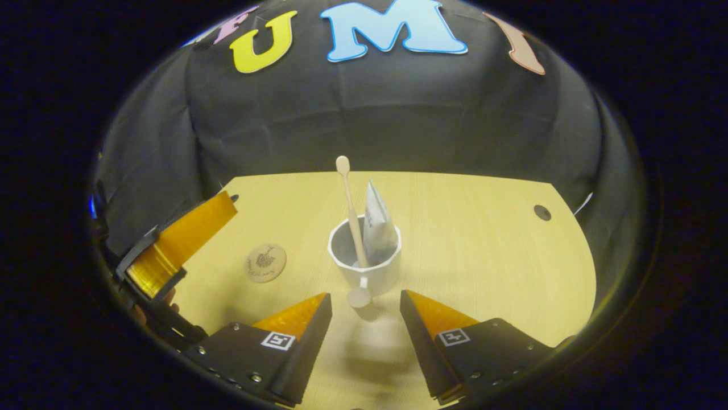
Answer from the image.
the light wooden desktop seen at (483, 256) observed depth (centimeters) = 24
the point at (270, 213) depth value (centimeters) = 40
the point at (417, 160) distance to camera (centimeters) = 46
